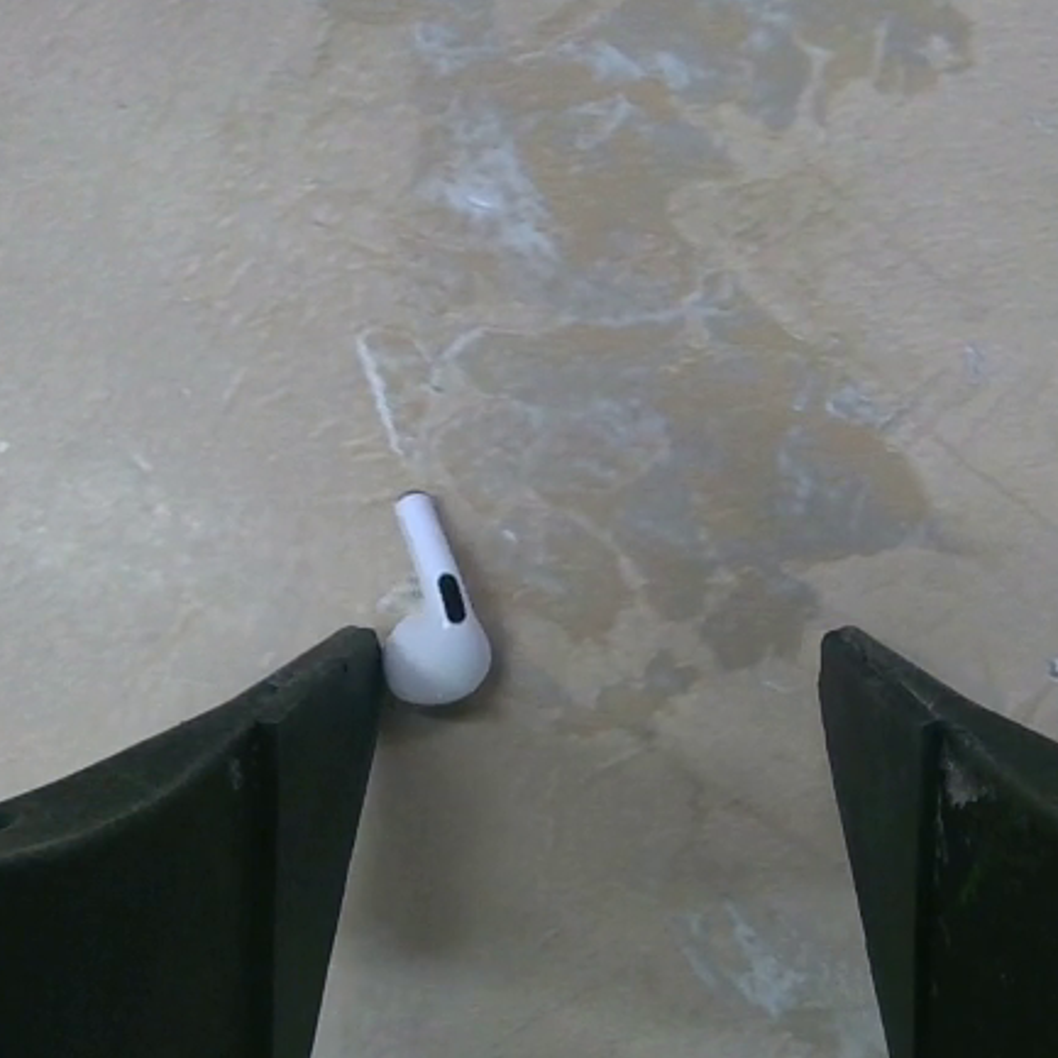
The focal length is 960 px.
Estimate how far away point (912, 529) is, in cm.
16.3
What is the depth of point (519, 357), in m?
0.16
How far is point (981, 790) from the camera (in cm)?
8.7
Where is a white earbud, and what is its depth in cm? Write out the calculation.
Position in the image: (436, 651)
Edges: (437, 509), (437, 704)
Apparent size = 704 - 509 = 195 px
Actual size ~ 3.1 cm
Distance from the camera = focal length * actual size / apparent size = 960 * 3.1 / 195 = 15.3 cm
